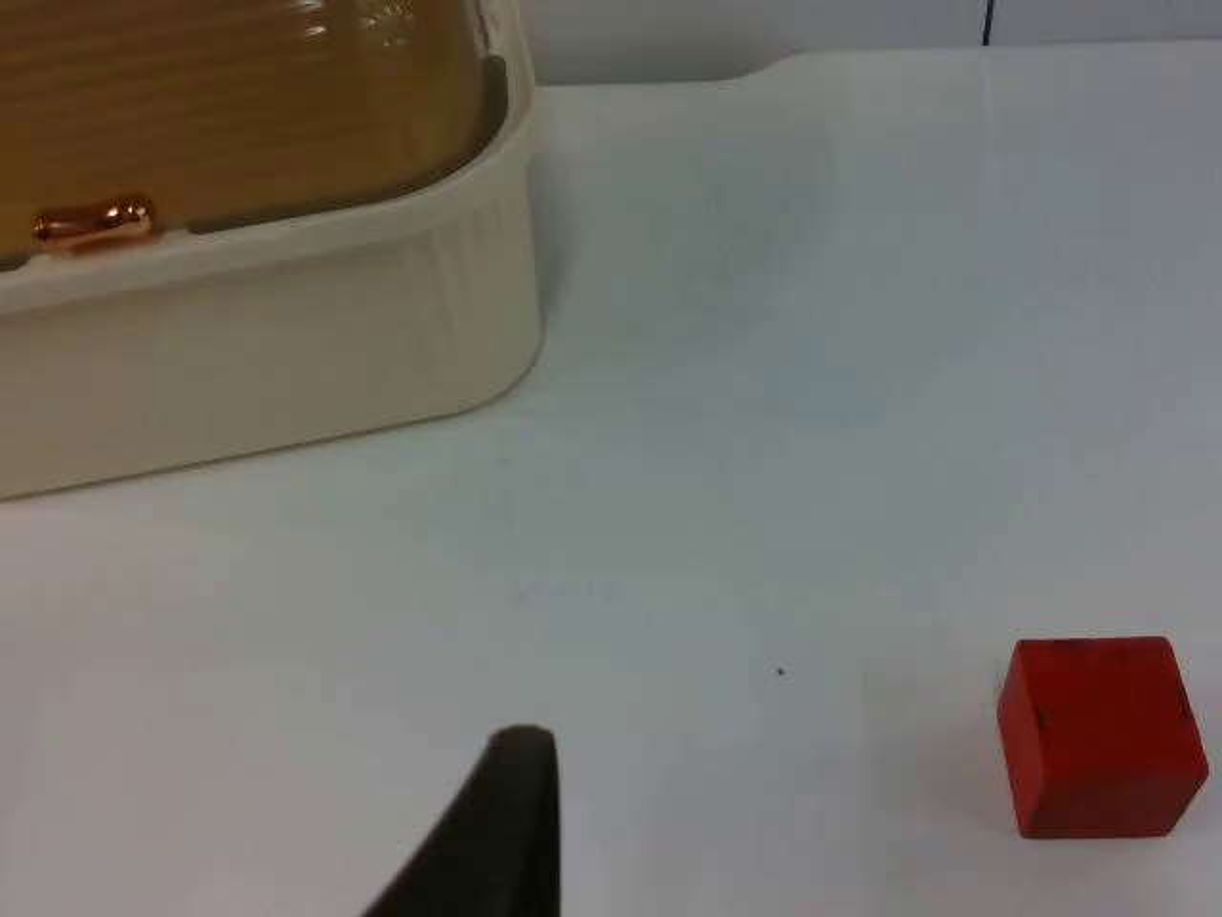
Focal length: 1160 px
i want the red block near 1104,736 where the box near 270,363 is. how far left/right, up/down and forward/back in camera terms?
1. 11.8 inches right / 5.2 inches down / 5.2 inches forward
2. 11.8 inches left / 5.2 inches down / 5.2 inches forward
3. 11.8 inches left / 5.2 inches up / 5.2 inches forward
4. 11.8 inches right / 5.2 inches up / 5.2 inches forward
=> 3.
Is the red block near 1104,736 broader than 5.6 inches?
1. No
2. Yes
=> 1.
